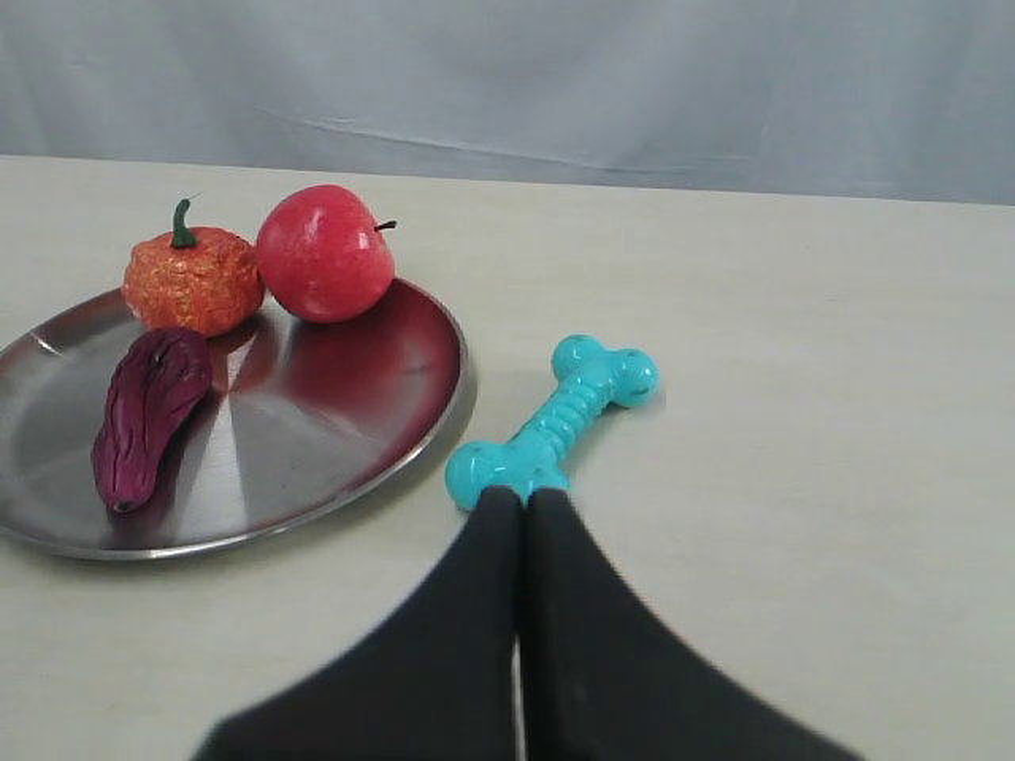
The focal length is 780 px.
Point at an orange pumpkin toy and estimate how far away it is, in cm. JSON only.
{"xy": [192, 281], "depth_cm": 45.5}
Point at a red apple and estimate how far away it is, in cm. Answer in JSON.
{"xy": [325, 252], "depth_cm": 45.2}
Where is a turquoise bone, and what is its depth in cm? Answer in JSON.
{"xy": [555, 419], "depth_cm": 37.6}
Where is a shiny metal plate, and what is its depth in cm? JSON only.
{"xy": [319, 430], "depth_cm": 40.7}
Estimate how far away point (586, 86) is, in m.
0.86
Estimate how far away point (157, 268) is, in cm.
45.5
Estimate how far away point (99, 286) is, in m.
0.55
